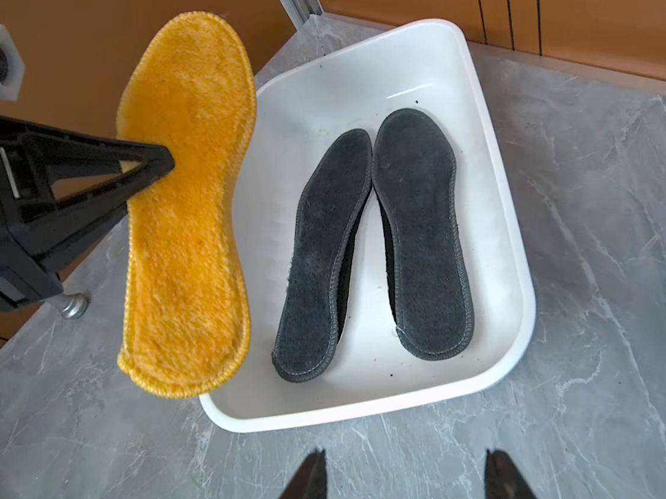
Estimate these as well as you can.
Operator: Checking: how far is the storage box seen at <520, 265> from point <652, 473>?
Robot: 14.4 cm.
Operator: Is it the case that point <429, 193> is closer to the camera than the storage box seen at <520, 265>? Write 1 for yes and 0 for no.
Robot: 0
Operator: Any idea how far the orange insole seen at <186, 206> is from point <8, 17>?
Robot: 40.8 cm.
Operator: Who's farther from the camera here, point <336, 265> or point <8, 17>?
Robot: Point <8, 17>.
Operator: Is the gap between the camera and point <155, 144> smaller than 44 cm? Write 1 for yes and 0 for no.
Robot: 1
